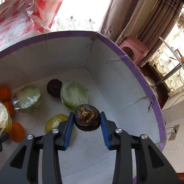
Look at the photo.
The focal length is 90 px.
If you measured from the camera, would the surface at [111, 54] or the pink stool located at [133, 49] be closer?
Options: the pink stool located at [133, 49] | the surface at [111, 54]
the surface at [111, 54]

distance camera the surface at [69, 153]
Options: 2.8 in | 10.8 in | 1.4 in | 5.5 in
5.5 in

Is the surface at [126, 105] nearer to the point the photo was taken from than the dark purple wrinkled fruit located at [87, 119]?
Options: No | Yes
No

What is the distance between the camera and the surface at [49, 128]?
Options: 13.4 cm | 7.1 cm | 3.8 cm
13.4 cm

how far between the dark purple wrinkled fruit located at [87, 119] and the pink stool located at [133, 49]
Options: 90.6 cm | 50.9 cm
90.6 cm

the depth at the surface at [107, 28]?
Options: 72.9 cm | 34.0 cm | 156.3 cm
72.9 cm

